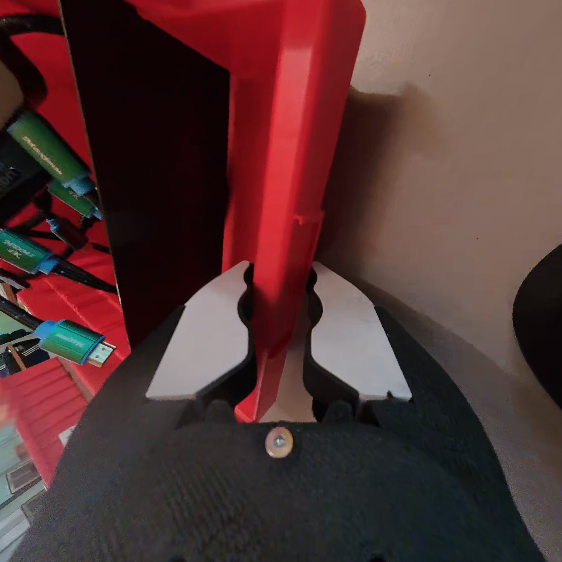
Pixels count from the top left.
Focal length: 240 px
camera range to point <392, 320>: 88 mm
foreground pick, point <471, 219> vs point <232, 200>: point <471, 219>
which farther point <127, 162> vs point <284, 488>: point <127, 162>
depth reading for point <390, 132>: 104 mm
real distance point <232, 200> to point <471, 219>: 127 mm
point <392, 320> to point <127, 162> dist: 127 mm
point <48, 167> distance to camera: 109 mm
